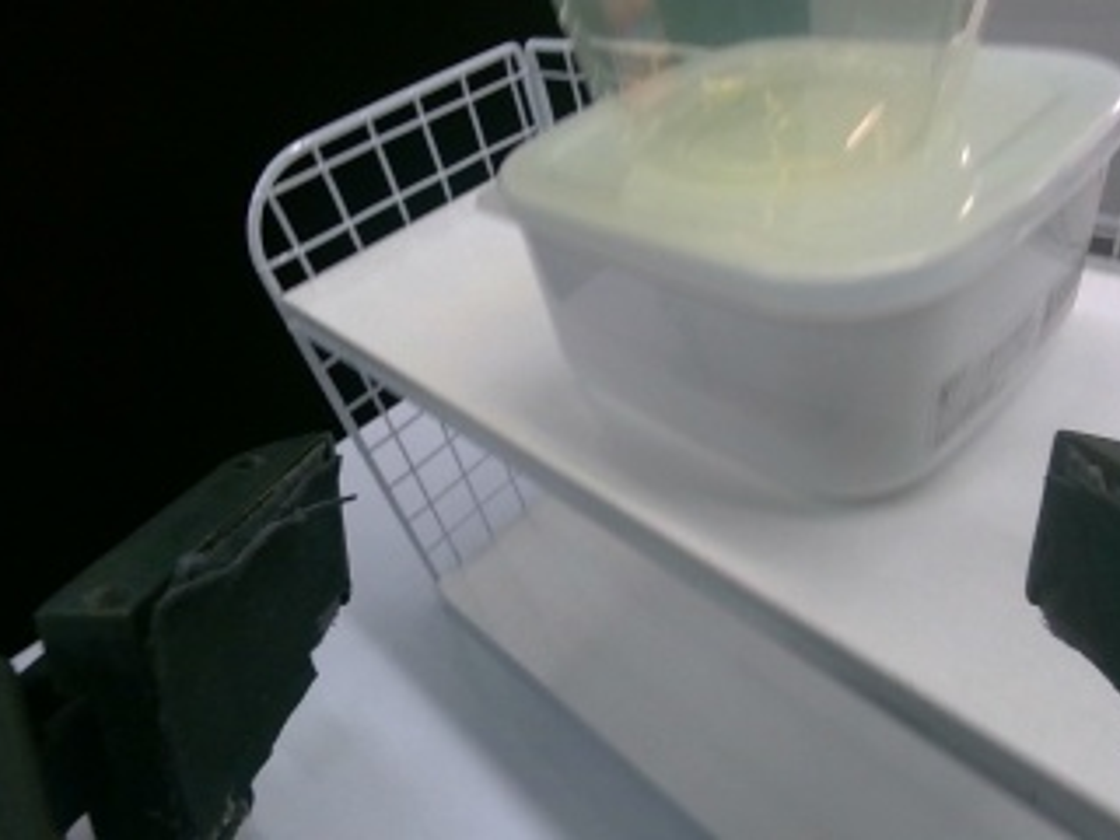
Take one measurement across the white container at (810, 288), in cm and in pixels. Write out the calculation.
True span ~ 12.4 cm
Edge pixels: (538, 261), (1076, 277)
Span in the image = sqrt((1076 - 538)**2 + (277 - 261)**2) = 538 px
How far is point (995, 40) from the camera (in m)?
1.468
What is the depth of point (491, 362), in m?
0.243
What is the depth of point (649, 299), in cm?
16.4
